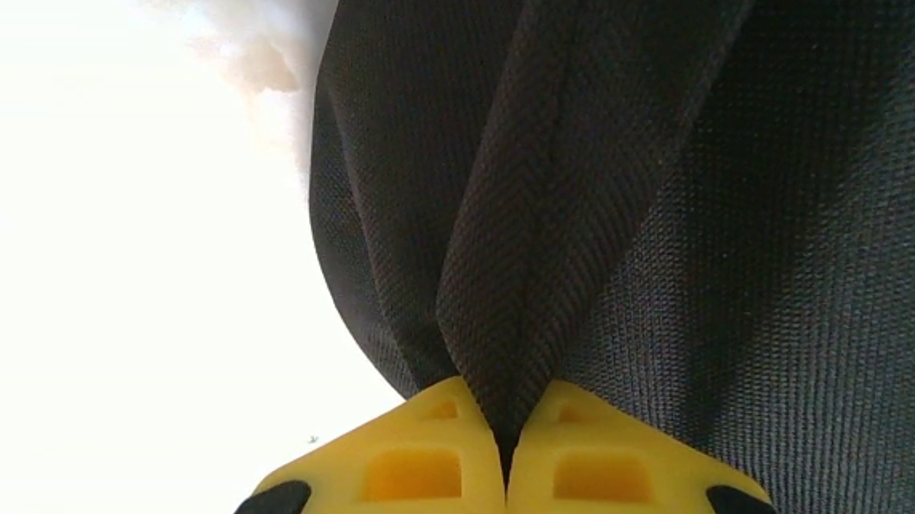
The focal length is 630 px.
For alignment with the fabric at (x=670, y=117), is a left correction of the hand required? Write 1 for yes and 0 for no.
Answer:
0
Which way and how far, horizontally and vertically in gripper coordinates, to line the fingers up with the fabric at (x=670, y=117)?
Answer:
right 0.022 meters, up 0.043 meters
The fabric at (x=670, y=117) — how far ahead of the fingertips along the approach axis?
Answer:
0.011 meters
